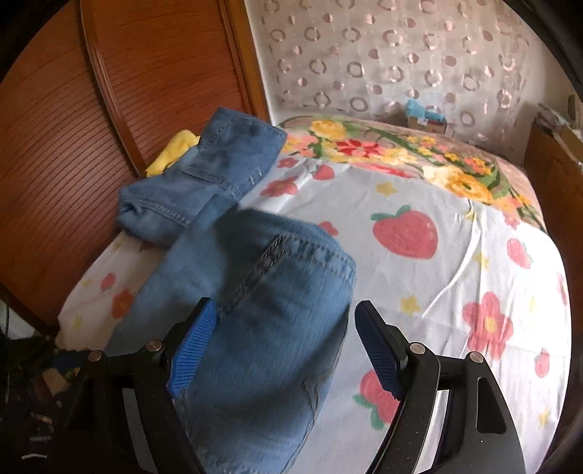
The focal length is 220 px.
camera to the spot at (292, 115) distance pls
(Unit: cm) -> 194
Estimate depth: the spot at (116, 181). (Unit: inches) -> 25
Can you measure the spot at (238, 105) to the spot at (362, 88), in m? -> 1.12
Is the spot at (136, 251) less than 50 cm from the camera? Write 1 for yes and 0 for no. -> 1
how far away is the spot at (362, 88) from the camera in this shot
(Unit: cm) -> 145
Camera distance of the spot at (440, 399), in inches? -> 4
